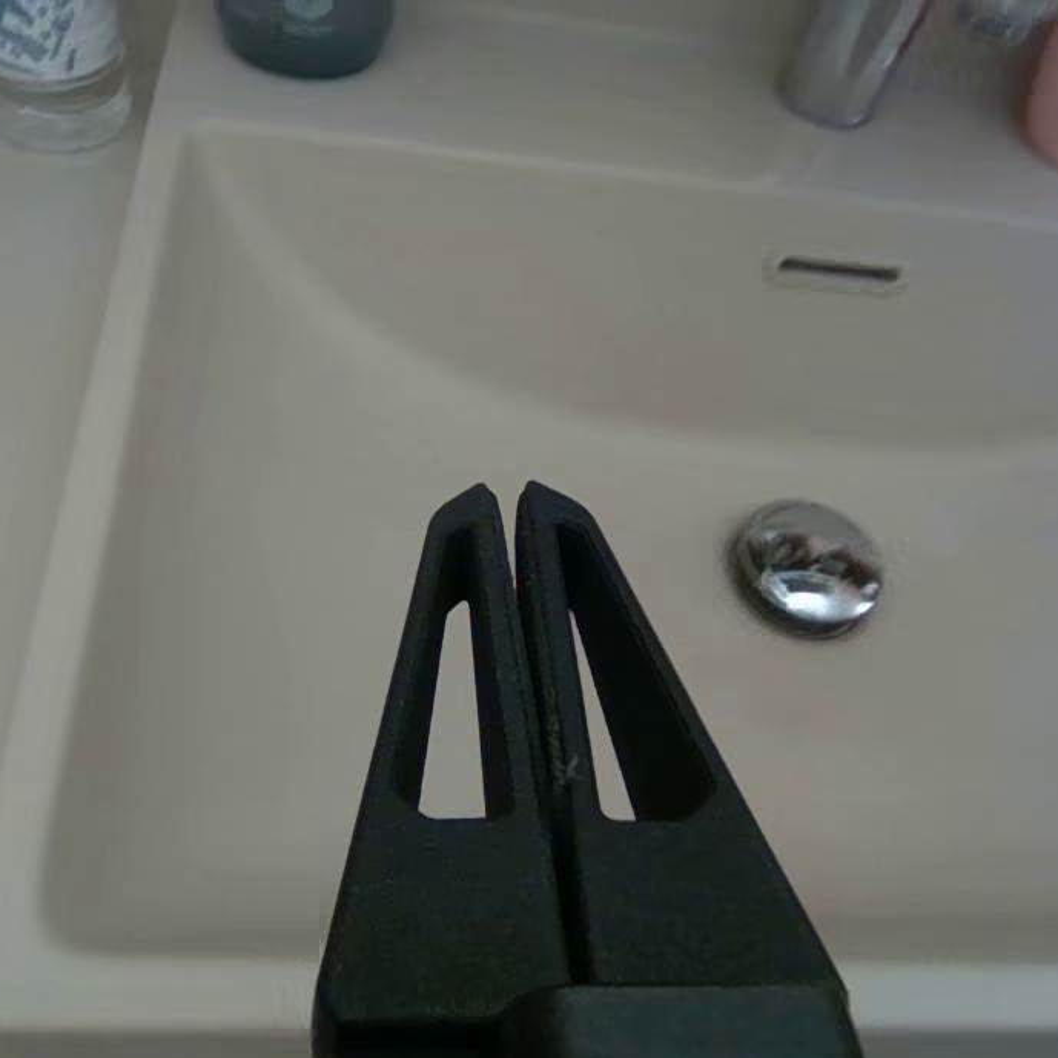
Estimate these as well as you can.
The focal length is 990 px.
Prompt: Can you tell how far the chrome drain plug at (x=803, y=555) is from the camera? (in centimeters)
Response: Roughly 45.7 cm from the viewpoint.

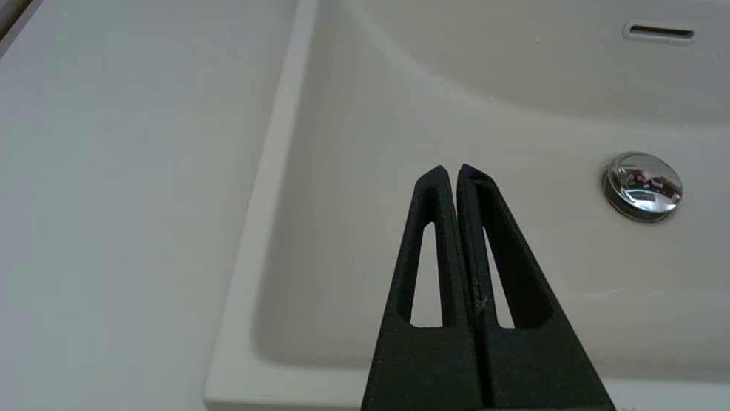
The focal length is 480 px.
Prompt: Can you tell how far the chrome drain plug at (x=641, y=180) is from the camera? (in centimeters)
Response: Roughly 42.6 cm from the viewpoint.

